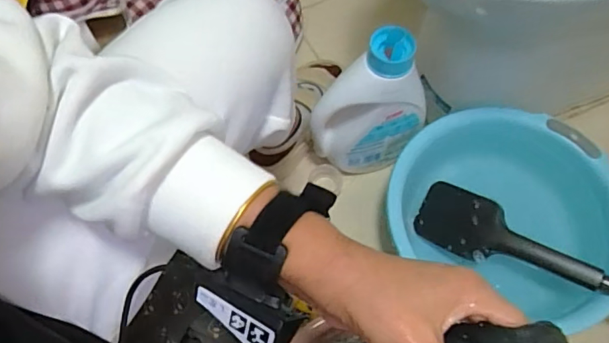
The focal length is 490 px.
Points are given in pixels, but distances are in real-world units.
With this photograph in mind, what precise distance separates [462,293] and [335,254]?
0.072 m

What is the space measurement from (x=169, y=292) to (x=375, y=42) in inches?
15.69

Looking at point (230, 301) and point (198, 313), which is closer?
point (230, 301)

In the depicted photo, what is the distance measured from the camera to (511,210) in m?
0.710

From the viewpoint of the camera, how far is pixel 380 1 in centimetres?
89.4

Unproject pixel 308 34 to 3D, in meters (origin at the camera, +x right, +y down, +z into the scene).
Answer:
(0.007, -0.265, 0.942)

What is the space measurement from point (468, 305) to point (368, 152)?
0.472 metres

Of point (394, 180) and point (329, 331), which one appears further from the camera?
point (394, 180)

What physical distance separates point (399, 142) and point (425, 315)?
1.628 ft

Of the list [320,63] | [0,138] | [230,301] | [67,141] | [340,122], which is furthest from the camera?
[320,63]

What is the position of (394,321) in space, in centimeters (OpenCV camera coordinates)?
(4.7, 7.7, 25.2)

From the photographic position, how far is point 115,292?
1.279 ft

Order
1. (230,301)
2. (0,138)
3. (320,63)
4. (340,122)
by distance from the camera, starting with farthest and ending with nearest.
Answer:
(320,63) > (340,122) > (230,301) > (0,138)

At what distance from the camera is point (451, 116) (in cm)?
70.6

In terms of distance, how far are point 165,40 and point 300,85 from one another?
0.433 meters

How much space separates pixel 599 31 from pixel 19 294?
25.83 inches

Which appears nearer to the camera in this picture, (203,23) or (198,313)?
(203,23)

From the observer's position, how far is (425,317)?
0.252 m

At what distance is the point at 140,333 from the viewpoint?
579 millimetres

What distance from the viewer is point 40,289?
365 millimetres

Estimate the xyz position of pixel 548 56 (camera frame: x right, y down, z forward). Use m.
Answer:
(0.316, -0.149, 0.630)

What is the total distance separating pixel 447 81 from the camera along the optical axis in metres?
0.871

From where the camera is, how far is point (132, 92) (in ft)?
0.986
